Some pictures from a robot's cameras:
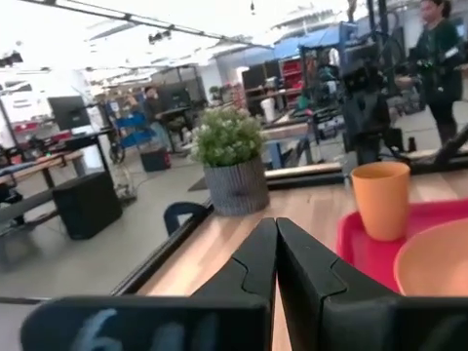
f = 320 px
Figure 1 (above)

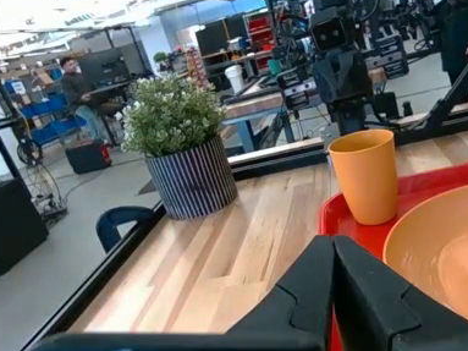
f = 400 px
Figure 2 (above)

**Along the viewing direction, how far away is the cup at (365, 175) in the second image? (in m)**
Around 0.4 meters

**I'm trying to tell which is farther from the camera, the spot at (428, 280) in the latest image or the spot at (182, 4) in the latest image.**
The spot at (182, 4) in the latest image

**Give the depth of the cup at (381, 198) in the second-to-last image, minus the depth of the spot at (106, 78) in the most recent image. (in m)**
-4.7 meters

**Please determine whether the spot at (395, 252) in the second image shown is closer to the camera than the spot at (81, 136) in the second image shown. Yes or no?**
Yes

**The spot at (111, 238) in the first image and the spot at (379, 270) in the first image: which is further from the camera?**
The spot at (111, 238) in the first image

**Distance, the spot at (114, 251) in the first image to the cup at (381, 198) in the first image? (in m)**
Around 2.9 meters

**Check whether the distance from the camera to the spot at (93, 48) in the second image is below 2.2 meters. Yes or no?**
No

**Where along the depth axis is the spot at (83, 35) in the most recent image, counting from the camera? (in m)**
Around 5.1 meters

